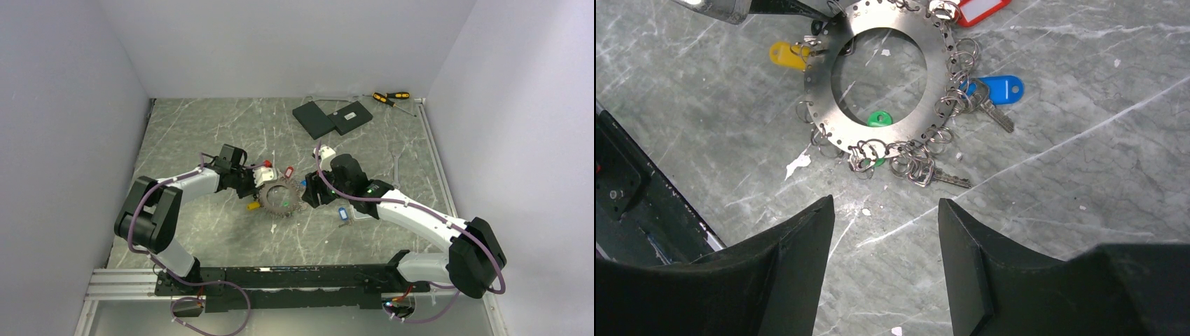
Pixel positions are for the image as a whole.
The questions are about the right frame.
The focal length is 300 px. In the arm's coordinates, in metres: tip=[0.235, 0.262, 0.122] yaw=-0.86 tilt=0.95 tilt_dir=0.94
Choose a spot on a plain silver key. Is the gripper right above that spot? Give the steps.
Plain silver key: pixel (946, 180)
Going straight down, the gripper lands at: (932, 193)
Offset right in the picture ≈ 0.011 m
Offset up in the picture ≈ 0.011 m
Picture right, in the arm's axes = (cos(yaw), sin(yaw)) = (cos(-0.86), sin(-0.86)) = (0.652, -0.758)
Picture up, in the arm's axes = (-sin(yaw), cos(yaw)) = (0.758, 0.652)
Move = offset right × picture right + offset up × picture up = 0.011 × (0.652, -0.758) + 0.011 × (0.758, 0.652) = (0.016, -0.001) m
New position = tip + move = (0.235, 0.262) + (0.016, -0.001) = (0.251, 0.261) m
Length of the move = √(0.016² + (-0.001)²) = 0.016 m
Lined up (within 0.02 m)? 0.016 < 0.02, so yes
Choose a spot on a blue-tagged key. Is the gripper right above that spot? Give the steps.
Blue-tagged key: pixel (1003, 88)
Going straight down, the gripper lands at: (932, 193)
Offset right in the picture ≈ 0.057 m
Offset up in the picture ≈ 0.083 m
Picture right, in the arm's axes = (cos(yaw), sin(yaw)) = (cos(-0.86), sin(-0.86)) = (0.652, -0.758)
Picture up, in the arm's axes = (-sin(yaw), cos(yaw)) = (0.758, 0.652)
Move = offset right × picture right + offset up × picture up = 0.057 × (0.652, -0.758) + 0.083 × (0.758, 0.652) = (0.100, 0.011) m
New position = tip + move = (0.235, 0.262) + (0.100, 0.011) = (0.335, 0.273) m
Length of the move = √(0.100² + 0.011²) = 0.101 m
Lined up (within 0.02 m)? 0.101 ≥ 0.02, so no
